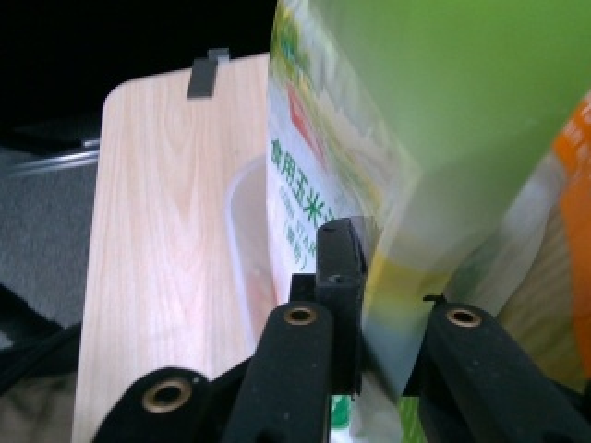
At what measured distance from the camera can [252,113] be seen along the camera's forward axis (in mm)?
325

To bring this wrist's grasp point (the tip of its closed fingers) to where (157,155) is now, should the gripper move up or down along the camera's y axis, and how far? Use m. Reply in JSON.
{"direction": "up", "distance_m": 0.059}

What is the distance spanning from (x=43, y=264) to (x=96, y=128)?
0.423 m

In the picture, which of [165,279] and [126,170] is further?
[126,170]

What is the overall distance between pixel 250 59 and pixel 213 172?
0.394 ft

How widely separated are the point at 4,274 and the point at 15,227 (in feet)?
0.432

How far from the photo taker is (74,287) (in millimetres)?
1007

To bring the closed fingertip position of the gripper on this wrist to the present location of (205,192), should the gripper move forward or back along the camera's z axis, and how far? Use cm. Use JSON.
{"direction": "forward", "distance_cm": 18.3}

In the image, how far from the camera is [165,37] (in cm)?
81.7

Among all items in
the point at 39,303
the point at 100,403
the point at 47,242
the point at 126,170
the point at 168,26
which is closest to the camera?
the point at 100,403

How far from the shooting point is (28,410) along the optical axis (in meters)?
0.330

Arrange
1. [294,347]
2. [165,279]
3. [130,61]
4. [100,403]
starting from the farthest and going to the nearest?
1. [130,61]
2. [165,279]
3. [100,403]
4. [294,347]

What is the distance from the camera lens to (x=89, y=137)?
1.205 metres

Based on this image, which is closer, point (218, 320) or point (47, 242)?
point (218, 320)

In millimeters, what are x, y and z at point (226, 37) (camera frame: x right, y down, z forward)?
(-140, -374, 822)

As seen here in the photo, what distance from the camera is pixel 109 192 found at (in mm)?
304

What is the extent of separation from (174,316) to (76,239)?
95.1 cm

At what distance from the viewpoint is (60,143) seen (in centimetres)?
119.9

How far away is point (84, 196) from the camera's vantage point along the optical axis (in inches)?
44.36

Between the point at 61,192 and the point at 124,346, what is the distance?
1055 millimetres

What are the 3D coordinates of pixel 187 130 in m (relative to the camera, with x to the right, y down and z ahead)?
(-0.086, -0.073, 0.325)

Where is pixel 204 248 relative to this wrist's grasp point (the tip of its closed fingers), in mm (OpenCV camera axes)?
(-76, 9, 163)

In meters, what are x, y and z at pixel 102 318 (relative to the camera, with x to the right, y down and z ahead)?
(-0.122, 0.062, 0.259)

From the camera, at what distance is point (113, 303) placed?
263mm

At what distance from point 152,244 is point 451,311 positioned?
0.244 metres

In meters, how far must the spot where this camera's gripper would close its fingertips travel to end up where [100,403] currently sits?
0.202

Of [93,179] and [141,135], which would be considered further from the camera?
[93,179]
